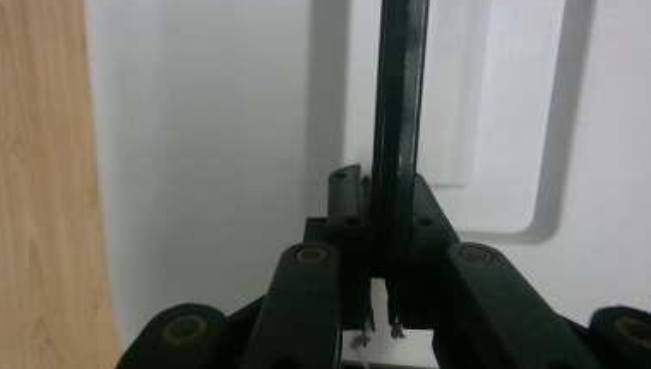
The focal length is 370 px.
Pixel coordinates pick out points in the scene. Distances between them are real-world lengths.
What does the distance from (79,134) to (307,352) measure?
302mm

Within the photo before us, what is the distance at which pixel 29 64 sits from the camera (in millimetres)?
277

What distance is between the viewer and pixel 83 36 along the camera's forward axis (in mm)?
269

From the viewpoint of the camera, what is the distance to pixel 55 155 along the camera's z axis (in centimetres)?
29.0

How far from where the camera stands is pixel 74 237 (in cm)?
30.6

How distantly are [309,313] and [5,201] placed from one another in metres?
0.349

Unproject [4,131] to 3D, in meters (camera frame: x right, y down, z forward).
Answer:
(-0.244, -0.040, 0.289)

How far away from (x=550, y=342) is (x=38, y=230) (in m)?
0.366

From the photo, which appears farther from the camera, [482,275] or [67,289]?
[67,289]

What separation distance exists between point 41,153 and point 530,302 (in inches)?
13.55

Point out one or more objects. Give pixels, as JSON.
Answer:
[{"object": "slim handle bar", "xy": [401, 91]}]

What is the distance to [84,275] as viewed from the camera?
31.3cm

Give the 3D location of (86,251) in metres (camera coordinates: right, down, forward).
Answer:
(-0.195, 0.055, 0.308)

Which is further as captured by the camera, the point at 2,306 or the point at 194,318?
the point at 2,306

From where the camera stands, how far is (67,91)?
279 millimetres

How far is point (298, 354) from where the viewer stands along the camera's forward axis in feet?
0.171

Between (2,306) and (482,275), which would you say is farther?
(2,306)

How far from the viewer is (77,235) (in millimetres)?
305
